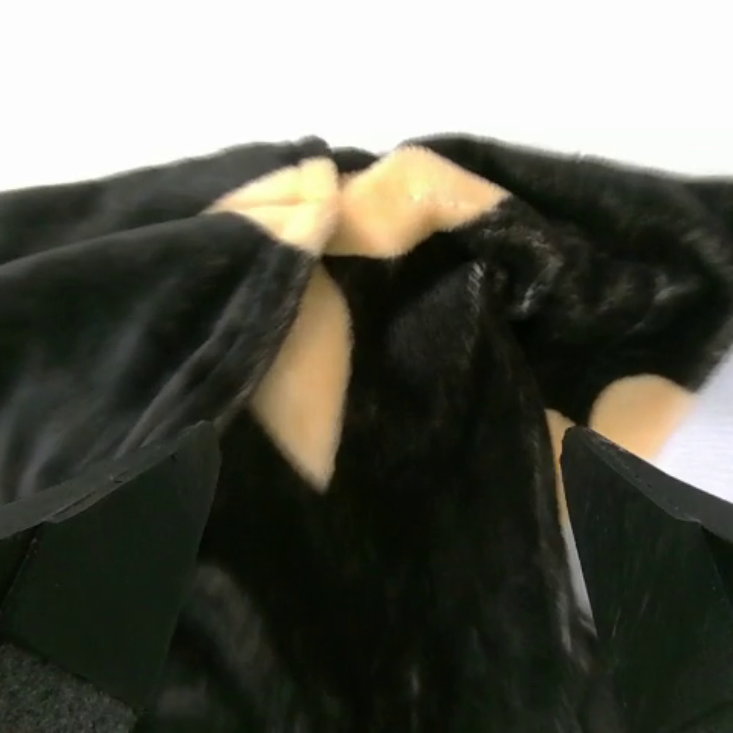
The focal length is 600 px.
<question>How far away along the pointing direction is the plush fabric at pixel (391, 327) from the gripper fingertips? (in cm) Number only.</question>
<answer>6.5</answer>
